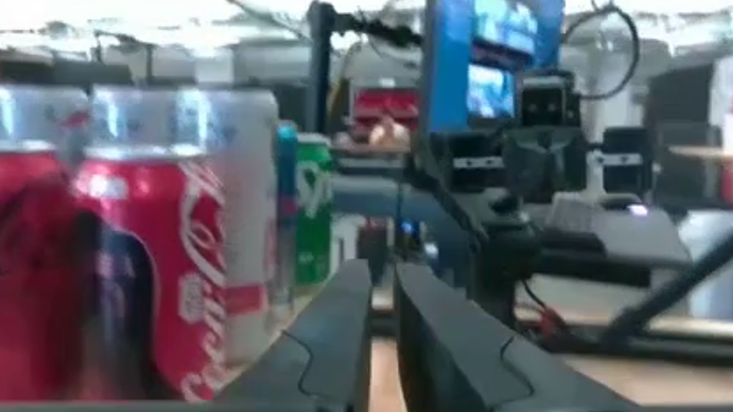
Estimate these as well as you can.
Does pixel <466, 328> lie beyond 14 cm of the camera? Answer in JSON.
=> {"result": false}
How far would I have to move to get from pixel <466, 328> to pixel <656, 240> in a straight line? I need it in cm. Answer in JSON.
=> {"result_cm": 118.0}
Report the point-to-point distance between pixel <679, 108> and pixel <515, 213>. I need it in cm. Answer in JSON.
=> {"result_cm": 377.7}
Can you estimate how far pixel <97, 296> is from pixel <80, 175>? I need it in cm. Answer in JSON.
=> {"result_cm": 5.0}
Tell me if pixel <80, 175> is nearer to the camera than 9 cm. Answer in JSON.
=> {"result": false}
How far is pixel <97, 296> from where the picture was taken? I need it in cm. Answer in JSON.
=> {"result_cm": 22.4}
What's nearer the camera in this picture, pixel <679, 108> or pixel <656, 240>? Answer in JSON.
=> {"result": "pixel <656, 240>"}
